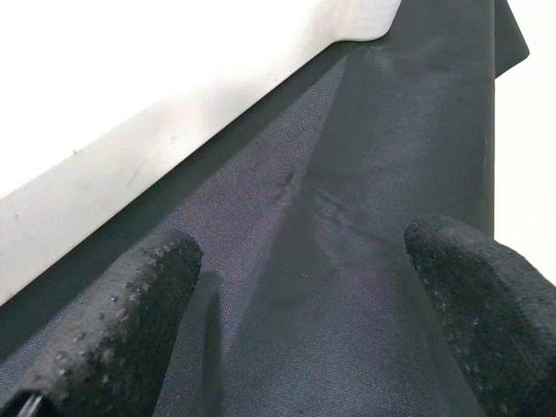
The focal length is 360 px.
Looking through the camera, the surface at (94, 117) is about 4 in away.
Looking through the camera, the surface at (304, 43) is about 8 in away.
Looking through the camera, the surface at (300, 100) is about 8 in away.
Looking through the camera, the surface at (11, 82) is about 3 in away.
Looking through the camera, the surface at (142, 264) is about 3 in away.
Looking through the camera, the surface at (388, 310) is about 5 in away.
